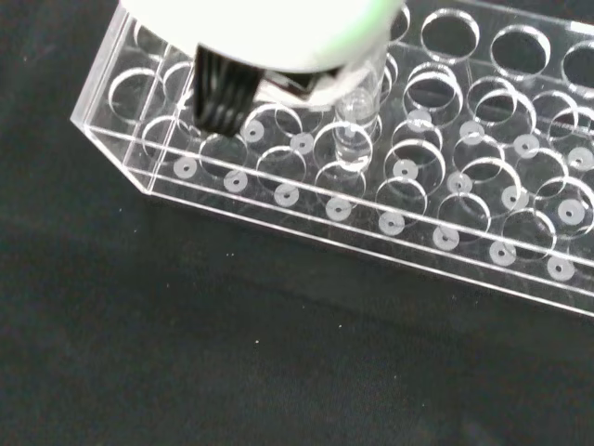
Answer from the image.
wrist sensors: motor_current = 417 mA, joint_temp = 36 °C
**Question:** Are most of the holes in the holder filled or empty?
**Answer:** Mostly empty

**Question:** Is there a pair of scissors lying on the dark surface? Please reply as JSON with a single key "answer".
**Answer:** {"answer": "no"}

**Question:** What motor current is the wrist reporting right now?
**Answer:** The wrist is reporting a motor current of 417 mA.

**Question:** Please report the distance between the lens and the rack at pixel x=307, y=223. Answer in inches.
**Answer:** 9.8 inches

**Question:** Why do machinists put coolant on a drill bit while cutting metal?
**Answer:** Coolant carries away heat and reduces friction, so the bit stays sharp for longer.

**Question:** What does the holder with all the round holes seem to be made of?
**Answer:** It seems to be made of clear plastic, perhaps acrylic.

